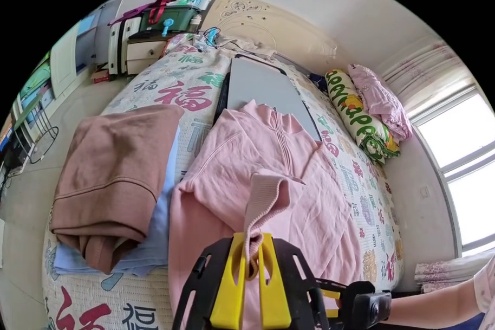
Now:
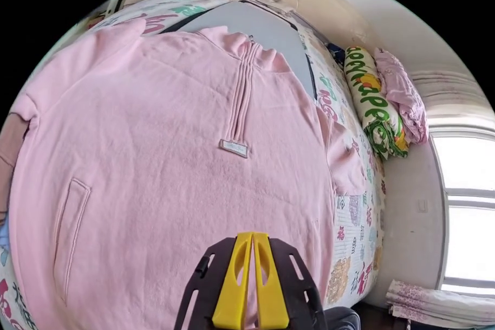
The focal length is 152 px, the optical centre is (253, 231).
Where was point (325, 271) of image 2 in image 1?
[358, 259]
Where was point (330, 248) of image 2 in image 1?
[357, 243]
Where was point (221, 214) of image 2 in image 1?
[300, 230]
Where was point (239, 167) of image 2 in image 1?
[303, 205]
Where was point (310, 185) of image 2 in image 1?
[336, 206]
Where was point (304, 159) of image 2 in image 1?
[329, 191]
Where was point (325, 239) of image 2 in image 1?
[352, 238]
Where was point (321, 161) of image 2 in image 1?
[338, 189]
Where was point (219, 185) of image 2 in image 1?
[296, 216]
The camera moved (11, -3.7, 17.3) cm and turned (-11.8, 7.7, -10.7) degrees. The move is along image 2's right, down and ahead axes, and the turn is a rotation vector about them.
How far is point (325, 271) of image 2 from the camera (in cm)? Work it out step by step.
Same point in image 1: (358, 259)
Lens distortion: too large to triangulate
Depth ≈ 33.6 cm
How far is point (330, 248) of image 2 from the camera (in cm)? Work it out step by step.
Same point in image 1: (357, 243)
Lens distortion: too large to triangulate
Depth ≈ 33.7 cm
